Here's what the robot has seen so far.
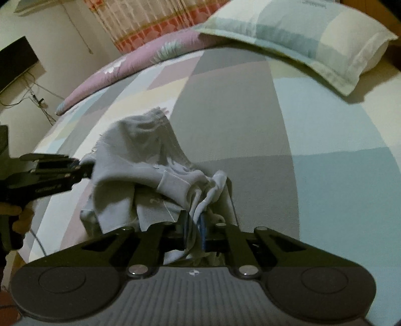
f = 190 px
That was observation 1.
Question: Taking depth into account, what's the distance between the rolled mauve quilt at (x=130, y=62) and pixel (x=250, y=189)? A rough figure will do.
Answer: Around 955 millimetres.

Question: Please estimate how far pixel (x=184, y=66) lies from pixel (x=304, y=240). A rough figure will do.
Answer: Around 669 millimetres.

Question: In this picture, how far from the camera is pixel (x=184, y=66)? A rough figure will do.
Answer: Around 617 millimetres.

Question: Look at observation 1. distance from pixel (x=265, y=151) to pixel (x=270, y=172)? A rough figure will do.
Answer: Around 36 millimetres.

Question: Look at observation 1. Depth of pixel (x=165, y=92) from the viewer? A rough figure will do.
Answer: Around 515 millimetres.

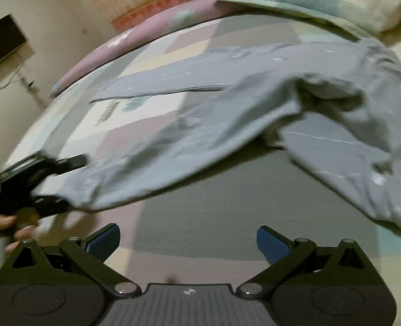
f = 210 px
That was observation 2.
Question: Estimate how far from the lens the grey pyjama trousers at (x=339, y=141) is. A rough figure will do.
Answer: Around 187 millimetres.

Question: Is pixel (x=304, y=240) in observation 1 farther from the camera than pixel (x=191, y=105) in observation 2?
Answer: Nope.

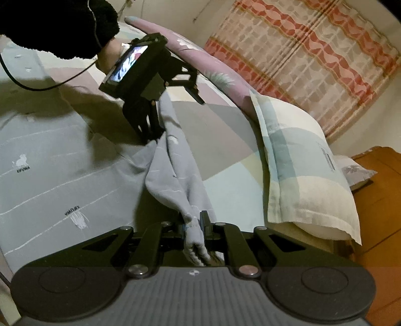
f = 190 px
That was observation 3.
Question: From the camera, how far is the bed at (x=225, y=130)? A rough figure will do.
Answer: Around 567 millimetres.

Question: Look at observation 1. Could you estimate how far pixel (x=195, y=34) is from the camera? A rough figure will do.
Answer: Around 679 millimetres.

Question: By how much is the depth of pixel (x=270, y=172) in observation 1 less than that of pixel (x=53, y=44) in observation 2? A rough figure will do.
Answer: 1425 millimetres.

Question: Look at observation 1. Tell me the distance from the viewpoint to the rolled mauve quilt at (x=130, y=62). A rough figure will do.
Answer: Around 834 millimetres.

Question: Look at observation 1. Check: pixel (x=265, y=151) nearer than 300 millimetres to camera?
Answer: Yep.

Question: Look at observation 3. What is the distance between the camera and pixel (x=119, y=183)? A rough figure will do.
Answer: Around 228 millimetres.

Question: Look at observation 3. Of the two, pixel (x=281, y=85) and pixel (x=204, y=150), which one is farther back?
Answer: Pixel (x=281, y=85).

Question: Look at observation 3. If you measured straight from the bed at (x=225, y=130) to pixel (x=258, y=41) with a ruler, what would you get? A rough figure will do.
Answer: Around 2237 millimetres.

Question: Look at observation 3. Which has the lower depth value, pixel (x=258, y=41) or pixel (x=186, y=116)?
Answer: Pixel (x=186, y=116).

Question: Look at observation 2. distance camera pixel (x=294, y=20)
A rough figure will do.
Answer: Around 471 millimetres.

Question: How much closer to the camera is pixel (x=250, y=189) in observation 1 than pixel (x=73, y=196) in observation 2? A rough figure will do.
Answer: 83 millimetres.

